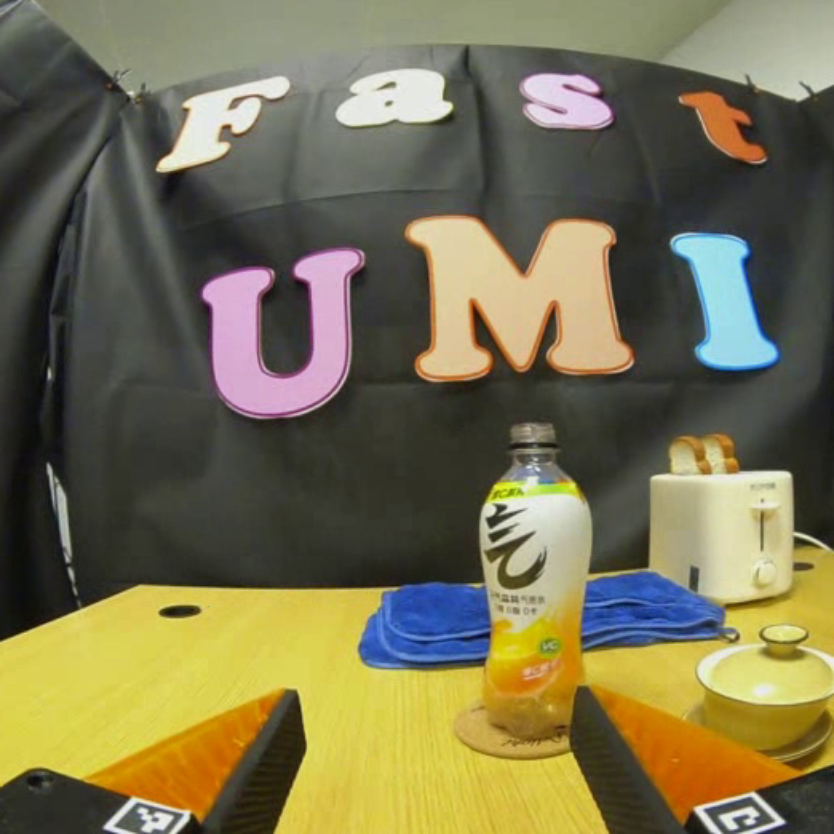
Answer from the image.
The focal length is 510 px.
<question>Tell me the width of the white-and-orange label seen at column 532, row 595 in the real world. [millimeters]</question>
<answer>49 mm</answer>
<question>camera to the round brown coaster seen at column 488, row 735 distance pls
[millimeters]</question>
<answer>267 mm</answer>
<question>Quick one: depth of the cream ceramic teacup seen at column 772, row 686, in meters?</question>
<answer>0.195 m</answer>
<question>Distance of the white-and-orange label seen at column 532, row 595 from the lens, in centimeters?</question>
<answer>24.9 cm</answer>
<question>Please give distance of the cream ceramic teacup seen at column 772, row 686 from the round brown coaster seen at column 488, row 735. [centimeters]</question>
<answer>16.5 cm</answer>
